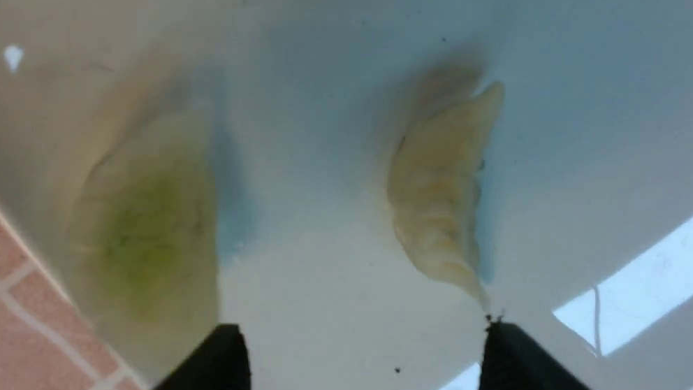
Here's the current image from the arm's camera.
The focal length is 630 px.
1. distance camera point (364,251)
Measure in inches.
6.8 inches.
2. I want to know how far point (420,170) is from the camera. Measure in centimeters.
16.3 centimeters.
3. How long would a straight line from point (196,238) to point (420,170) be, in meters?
0.060 meters.
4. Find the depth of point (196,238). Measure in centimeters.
16.1 centimeters.
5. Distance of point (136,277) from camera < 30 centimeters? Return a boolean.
True
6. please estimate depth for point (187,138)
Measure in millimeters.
155 millimeters.
